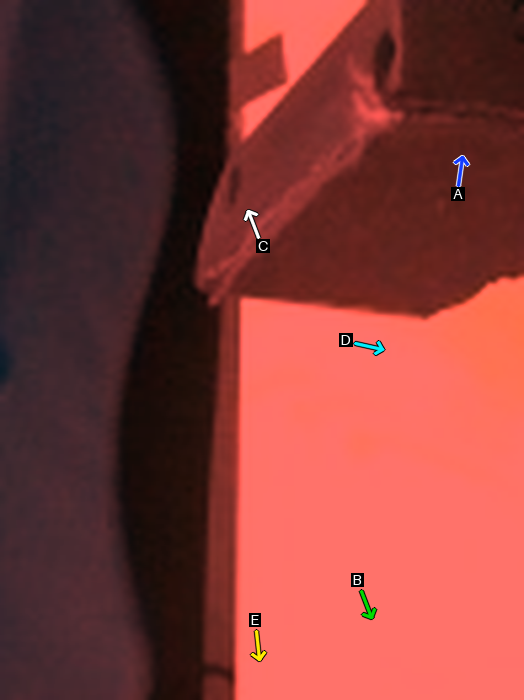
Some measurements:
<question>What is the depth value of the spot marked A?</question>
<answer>Measured from the camera, the spot marked A is 87 millimetres away.</answer>
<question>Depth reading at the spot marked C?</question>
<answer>The spot marked C sits 102 millimetres from the camera.</answer>
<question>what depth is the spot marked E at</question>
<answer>The distance from the camera to the spot marked E is 620 millimetres.</answer>
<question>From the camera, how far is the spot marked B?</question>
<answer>The z-distance from the camera to the spot marked B is 527 millimetres.</answer>
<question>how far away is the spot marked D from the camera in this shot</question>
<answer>The estimated depth of the spot marked D from the camera is 505 millimetres.</answer>
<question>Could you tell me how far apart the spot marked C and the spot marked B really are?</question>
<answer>The Euclidean distance from the spot marked C to the spot marked B measures 449 millimetres.</answer>
